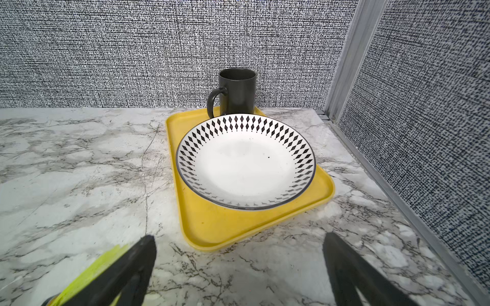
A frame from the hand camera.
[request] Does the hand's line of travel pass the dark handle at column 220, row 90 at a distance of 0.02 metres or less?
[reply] no
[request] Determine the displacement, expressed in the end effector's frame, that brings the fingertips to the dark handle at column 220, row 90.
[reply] left by 0.037 metres; up by 0.035 metres; forward by 0.267 metres
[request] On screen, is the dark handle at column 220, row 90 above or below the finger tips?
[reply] above
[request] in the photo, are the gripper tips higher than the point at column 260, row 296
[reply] yes
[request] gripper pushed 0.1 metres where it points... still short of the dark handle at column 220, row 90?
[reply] yes
